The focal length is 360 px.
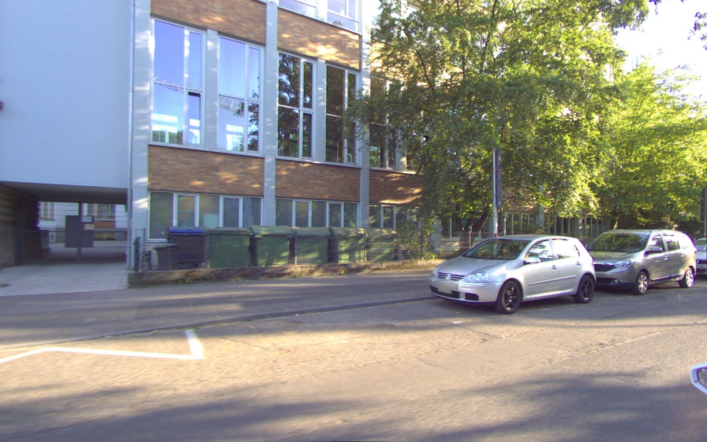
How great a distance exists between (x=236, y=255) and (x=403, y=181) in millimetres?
10337

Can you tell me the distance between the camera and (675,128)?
18877mm

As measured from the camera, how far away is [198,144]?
1372 cm

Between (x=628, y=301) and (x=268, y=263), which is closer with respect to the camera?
(x=628, y=301)

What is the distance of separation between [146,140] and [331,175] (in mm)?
7328

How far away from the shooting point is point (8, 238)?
528 inches

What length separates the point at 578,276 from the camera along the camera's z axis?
801 cm

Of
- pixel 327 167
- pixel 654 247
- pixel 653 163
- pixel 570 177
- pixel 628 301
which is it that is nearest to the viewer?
pixel 628 301

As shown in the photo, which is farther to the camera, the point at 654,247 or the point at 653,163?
the point at 653,163

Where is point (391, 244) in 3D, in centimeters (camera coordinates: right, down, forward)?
(128, 73, 1325)

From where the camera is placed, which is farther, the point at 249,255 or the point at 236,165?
the point at 236,165

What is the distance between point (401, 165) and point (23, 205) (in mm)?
16695

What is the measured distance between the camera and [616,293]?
924cm

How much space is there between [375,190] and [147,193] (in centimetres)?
959

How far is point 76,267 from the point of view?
40.1 feet

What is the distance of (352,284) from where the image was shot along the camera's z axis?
965 centimetres

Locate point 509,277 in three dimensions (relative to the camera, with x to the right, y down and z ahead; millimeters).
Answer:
(3004, 1021, 7103)

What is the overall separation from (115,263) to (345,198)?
31.4 feet

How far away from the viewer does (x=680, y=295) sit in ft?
29.1

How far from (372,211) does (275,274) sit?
781 cm

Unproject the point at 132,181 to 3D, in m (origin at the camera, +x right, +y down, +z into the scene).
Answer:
(-7.70, -1.40, 12.44)

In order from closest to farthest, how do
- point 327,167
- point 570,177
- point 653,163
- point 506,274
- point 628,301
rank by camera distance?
1. point 506,274
2. point 628,301
3. point 570,177
4. point 327,167
5. point 653,163

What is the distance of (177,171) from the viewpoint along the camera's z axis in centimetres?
1318
